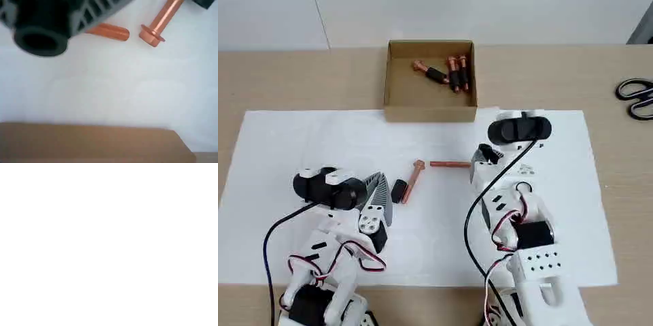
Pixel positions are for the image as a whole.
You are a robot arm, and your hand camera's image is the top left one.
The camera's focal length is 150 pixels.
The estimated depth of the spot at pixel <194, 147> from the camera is 19 cm.
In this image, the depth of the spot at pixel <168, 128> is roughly 18 cm.
